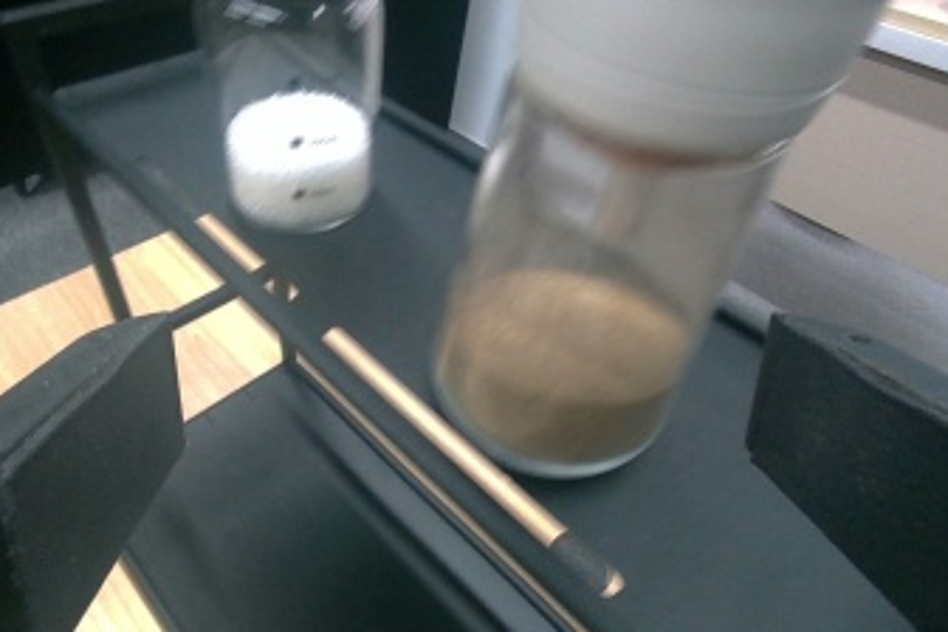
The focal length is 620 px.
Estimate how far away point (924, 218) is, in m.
1.095
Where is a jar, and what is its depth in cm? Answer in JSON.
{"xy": [289, 7], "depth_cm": 17.1}
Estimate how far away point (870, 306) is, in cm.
153.5
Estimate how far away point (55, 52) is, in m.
1.439
